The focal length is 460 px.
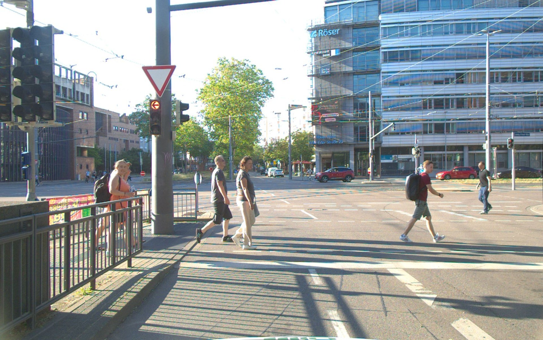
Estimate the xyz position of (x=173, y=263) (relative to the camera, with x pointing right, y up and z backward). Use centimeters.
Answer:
(-162, -146, -725)

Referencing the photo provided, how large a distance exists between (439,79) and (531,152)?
1616 cm

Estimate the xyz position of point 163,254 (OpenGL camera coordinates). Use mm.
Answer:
(-2060, -1517, -8395)

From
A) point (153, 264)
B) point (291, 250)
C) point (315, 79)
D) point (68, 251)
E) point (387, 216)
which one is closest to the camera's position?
point (68, 251)

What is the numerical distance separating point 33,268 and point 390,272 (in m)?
4.89

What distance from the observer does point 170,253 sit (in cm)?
833

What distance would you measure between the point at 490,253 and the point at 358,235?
298cm

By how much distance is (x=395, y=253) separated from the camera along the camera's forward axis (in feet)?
27.9

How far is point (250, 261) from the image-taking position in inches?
304

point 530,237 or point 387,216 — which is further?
point 387,216

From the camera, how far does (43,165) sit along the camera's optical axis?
72.6m

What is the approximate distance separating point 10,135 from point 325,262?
235 ft

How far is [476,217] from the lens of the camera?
14954 mm

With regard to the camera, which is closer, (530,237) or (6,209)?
(6,209)

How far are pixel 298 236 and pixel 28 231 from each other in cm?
731

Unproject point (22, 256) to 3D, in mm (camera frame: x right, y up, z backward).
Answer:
(-2193, -734, -3957)

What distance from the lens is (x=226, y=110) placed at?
74480mm

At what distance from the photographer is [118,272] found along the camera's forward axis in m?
6.48

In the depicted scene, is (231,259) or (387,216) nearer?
(231,259)

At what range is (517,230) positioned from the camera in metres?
11.9

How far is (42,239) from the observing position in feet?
14.3

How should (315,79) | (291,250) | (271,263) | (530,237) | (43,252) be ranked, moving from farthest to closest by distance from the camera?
(315,79), (530,237), (291,250), (271,263), (43,252)

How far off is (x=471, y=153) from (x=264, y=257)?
62.9 meters
